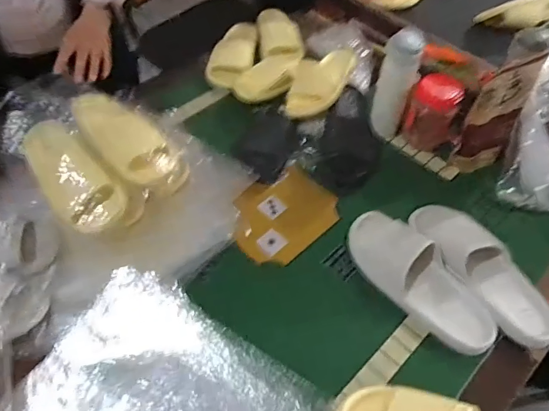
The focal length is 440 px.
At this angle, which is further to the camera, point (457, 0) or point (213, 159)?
point (457, 0)

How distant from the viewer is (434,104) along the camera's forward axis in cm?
88.3

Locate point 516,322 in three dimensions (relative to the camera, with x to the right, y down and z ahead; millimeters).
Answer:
(378, 182, 689)

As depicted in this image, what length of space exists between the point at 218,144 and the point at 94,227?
1.124ft

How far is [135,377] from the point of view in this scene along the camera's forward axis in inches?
24.77

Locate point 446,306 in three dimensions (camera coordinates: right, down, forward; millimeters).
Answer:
(275, 161, 705)

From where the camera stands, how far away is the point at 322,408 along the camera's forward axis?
60.2 centimetres

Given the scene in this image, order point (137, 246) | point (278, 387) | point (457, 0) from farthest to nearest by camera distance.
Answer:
point (457, 0) → point (137, 246) → point (278, 387)

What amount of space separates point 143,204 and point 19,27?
43.8 centimetres

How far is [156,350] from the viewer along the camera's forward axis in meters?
0.651

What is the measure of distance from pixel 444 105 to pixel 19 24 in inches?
33.25

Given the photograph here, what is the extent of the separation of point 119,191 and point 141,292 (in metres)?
0.181

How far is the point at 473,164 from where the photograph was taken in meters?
0.893

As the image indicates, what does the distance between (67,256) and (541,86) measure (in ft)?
3.275

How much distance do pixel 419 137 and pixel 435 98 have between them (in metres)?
0.091

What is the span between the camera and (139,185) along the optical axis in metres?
0.777

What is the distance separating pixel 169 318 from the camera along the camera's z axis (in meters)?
0.670

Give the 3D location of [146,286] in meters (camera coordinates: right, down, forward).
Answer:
(-0.199, 0.127, 0.687)

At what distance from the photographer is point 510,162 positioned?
894 mm

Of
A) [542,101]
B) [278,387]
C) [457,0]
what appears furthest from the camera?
[457,0]

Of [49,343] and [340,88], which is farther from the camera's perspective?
[340,88]

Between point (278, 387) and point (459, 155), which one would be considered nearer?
point (278, 387)

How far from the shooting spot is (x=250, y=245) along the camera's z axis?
0.771m
